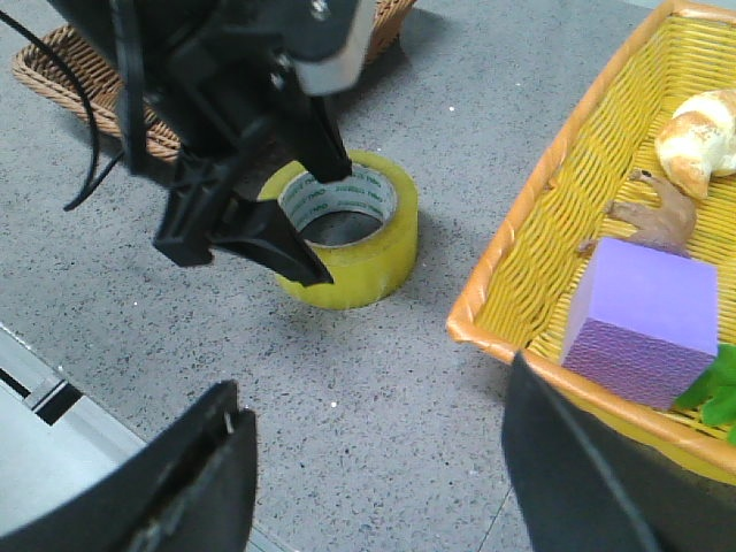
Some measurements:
the brown toy at column 665, row 227 L-R distance from jaws (cm; positive means right): 18.6
the yellow basket at column 512, row 305 L-R distance from jaws (cm; positive means right): 8.0
the croissant at column 696, row 144 L-R distance from jaws (cm; count right as positive): 22.8
the purple block L-R distance from jaws (cm; count right as positive): 13.1
claw tip to the tape distance (cm): 24.4
